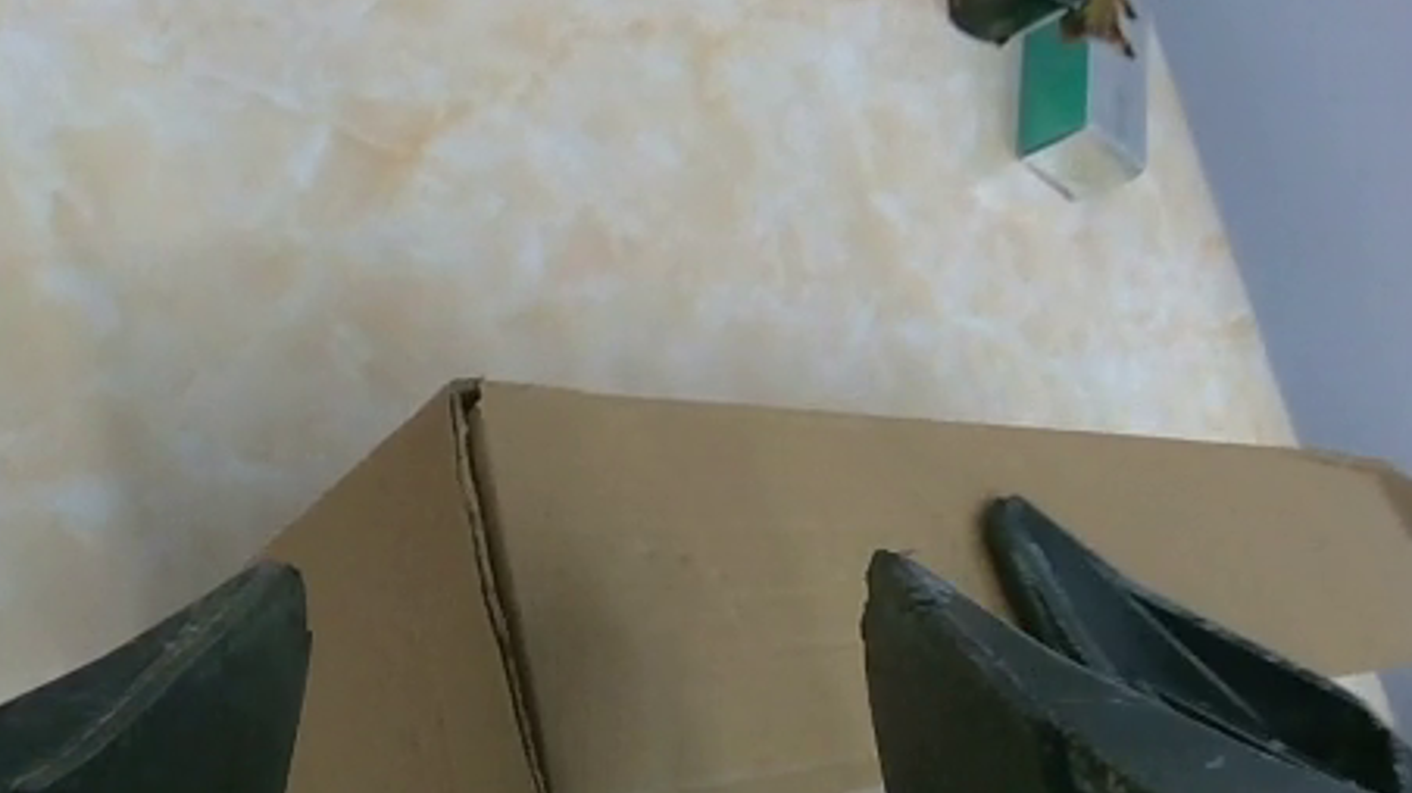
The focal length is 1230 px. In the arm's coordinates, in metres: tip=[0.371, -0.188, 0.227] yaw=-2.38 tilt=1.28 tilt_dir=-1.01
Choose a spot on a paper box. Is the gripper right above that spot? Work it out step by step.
Paper box: pixel (588, 600)
Spot straight below the gripper: (477, 624)
Error right in the image ≈ 0.014 m
Error up in the image ≈ 0.005 m
Image right, in the arm's axes = (cos(yaw), sin(yaw)) = (cos(-2.38), sin(-2.38)) = (-0.724, -0.690)
Image up, in the arm's axes = (-sin(yaw), cos(yaw)) = (0.690, -0.724)
Move = error right × image right + error up × image up = 0.014 × (-0.724, -0.690) + 0.005 × (0.690, -0.724) = (-0.007, -0.013) m
Target = tip + move = (0.371, -0.188) + (-0.007, -0.013) = (0.364, -0.201) m
Length of the move = √((-0.007)² + (-0.013)²) = 0.015 m
Lined up (within 0.02 m)? 0.015 < 0.02, so yes
